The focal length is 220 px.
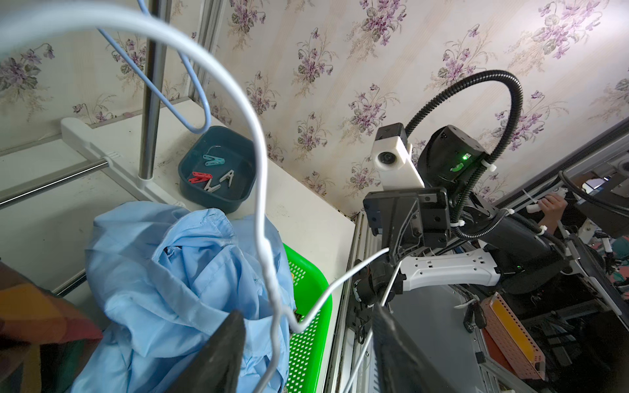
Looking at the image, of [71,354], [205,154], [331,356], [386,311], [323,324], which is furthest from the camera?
[205,154]

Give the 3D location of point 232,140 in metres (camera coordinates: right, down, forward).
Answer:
(-0.236, -0.149, 0.662)

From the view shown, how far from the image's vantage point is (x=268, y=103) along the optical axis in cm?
75.5

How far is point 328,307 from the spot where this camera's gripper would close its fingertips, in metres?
0.363

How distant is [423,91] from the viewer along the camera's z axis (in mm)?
615

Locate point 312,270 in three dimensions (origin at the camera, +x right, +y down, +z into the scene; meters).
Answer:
(0.004, 0.149, 0.460)

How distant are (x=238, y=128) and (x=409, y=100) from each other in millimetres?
591

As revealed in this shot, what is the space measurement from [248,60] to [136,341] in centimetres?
71.8

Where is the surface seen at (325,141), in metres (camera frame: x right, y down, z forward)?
(0.049, -0.170, 0.766)

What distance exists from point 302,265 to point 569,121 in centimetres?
74.4

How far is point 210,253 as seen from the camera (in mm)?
329

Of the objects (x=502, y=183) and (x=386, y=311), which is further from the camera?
(x=502, y=183)

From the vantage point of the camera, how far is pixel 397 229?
0.255 metres

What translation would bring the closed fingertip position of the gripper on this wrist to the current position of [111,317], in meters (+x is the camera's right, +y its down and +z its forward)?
(-0.203, 0.068, 0.129)

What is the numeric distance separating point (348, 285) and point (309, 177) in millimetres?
400

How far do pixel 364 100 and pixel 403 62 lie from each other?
0.433 feet

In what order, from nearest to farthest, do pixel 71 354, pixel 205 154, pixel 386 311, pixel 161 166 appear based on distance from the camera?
pixel 386 311 < pixel 71 354 < pixel 161 166 < pixel 205 154

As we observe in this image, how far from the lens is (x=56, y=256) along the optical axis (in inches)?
13.45

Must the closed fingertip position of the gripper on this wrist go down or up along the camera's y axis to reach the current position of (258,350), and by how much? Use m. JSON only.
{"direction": "down", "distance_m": 0.117}

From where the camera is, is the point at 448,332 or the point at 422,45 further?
the point at 448,332

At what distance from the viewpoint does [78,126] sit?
1.454ft

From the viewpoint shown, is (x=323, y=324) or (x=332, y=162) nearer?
(x=323, y=324)

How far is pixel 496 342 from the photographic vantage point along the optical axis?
106.8cm

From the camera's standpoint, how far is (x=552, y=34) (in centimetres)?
49.1

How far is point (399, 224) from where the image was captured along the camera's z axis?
0.252 m

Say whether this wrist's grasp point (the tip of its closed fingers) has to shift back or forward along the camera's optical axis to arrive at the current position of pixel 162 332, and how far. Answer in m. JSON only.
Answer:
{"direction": "forward", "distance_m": 0.153}

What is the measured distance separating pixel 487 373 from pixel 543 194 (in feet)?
1.782
